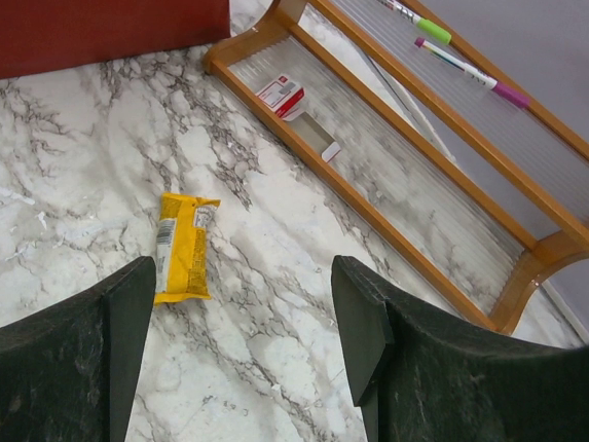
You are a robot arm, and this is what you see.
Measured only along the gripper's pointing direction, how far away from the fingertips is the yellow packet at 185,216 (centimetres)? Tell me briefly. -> Approx. 17.4 cm.
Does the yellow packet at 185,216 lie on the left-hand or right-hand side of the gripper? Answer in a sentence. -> The answer is left.
